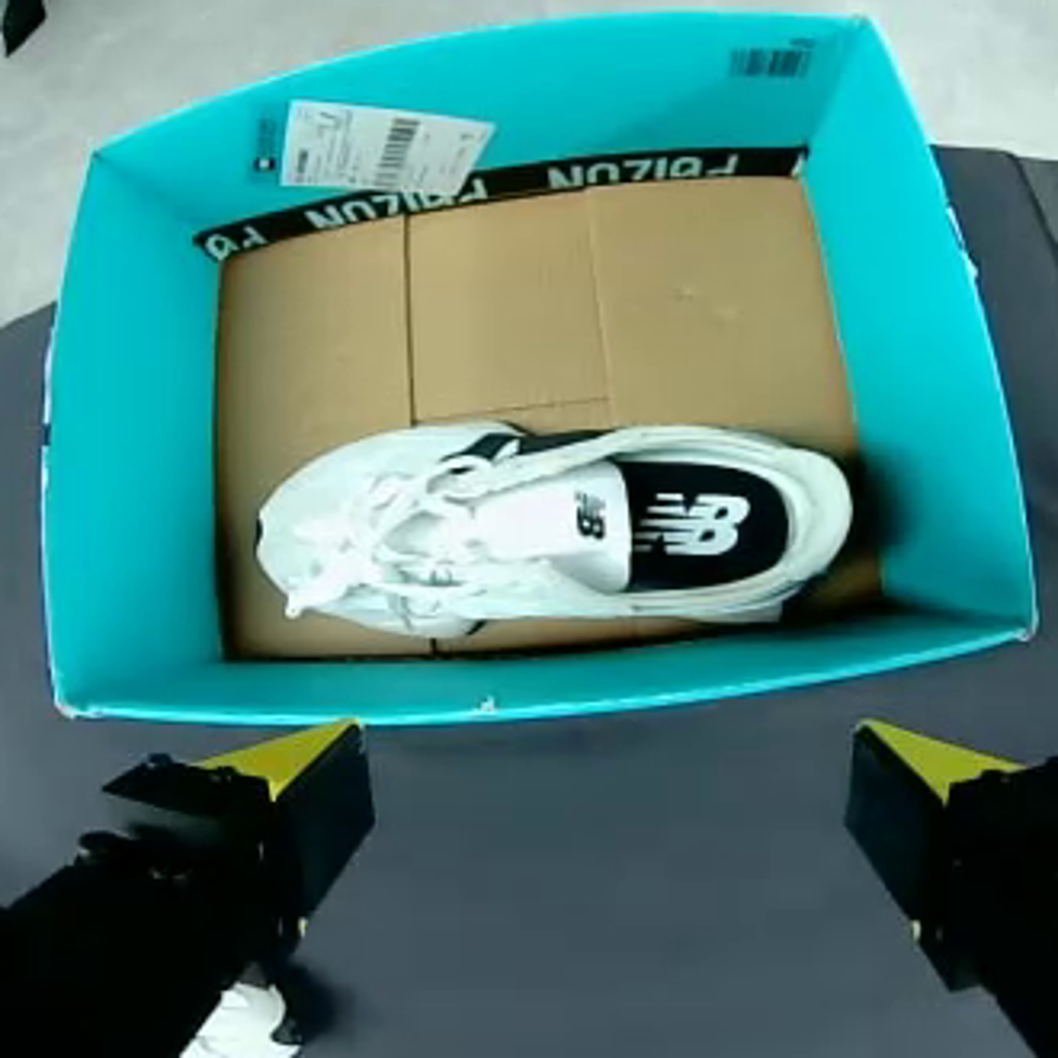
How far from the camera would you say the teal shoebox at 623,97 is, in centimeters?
It's 30.5cm away.
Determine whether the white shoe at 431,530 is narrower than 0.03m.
no
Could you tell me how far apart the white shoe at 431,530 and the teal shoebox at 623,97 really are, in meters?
0.235m or so.
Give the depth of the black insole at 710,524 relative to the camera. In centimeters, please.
The camera is 31.9cm from the black insole at 710,524.
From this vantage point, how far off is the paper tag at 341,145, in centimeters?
That's 30.5cm.
